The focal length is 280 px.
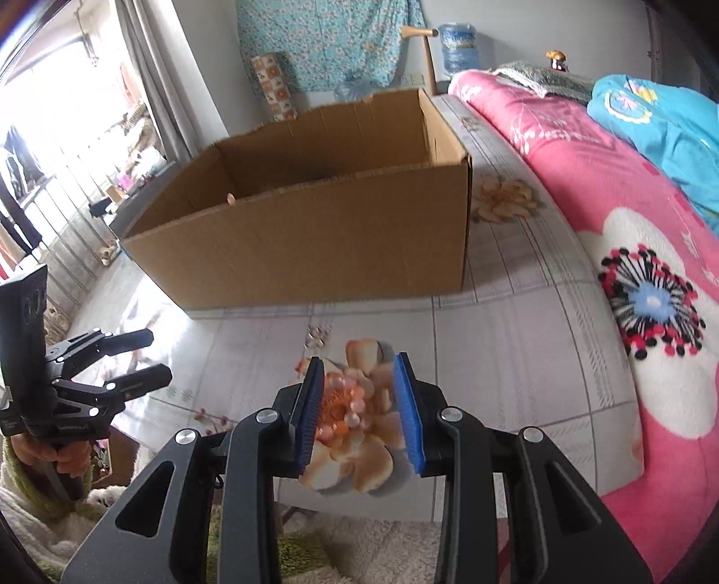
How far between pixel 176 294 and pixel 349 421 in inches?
8.68

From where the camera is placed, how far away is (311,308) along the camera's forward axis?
0.772ft

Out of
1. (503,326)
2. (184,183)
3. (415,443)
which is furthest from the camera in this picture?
(184,183)

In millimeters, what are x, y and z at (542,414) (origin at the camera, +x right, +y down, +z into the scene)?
(111, 70, 127)

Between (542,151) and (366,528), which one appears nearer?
(366,528)

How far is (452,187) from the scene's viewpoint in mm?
132

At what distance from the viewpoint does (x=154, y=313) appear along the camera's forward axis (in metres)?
0.288

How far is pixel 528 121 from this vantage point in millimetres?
328

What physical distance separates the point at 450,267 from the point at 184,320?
0.275 m

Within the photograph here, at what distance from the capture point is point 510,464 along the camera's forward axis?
60 millimetres

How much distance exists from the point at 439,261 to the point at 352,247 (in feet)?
0.193

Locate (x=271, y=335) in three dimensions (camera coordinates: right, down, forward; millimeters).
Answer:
(-73, 32, 228)

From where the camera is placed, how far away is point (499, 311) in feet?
0.599

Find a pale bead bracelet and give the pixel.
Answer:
(346,404)

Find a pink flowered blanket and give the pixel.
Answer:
(629, 252)

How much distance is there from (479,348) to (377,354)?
72 millimetres

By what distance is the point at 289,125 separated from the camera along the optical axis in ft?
0.982

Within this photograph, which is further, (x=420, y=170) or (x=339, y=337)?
(x=339, y=337)

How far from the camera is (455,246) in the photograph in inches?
6.56

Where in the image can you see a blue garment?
[665,121]
